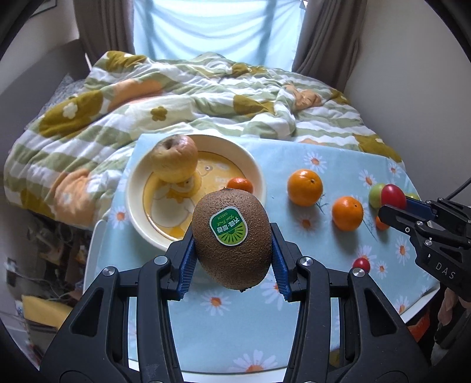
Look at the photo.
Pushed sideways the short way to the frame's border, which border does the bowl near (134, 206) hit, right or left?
left
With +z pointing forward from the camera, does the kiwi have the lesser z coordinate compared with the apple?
yes
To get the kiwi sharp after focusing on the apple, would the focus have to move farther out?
no
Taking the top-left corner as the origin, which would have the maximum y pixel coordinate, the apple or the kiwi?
the kiwi
